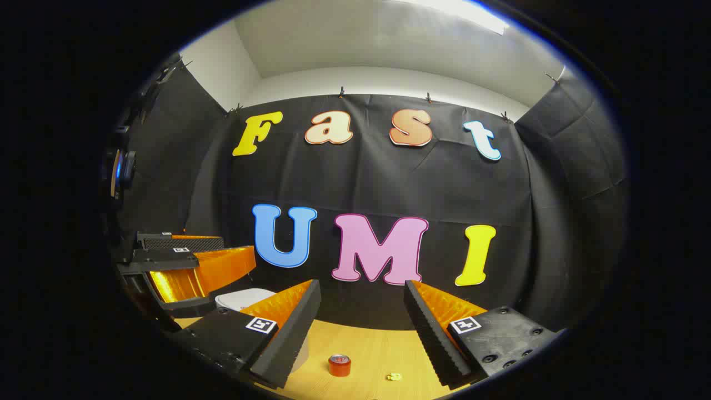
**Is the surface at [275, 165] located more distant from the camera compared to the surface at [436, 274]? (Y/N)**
Y.

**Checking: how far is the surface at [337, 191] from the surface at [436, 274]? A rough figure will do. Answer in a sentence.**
A string stretched from the surface at [337, 191] to the surface at [436, 274] would measure 0.56 m.

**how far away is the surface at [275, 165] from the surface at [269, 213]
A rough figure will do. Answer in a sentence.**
The surface at [269, 213] and the surface at [275, 165] are 0.25 m apart.

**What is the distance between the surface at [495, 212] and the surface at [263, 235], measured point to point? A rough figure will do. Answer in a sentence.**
The actual distance between the surface at [495, 212] and the surface at [263, 235] is close to 1.06 m.

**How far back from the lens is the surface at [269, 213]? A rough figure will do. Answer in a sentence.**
Seen from the camera, the surface at [269, 213] lies at a depth of 0.71 m.

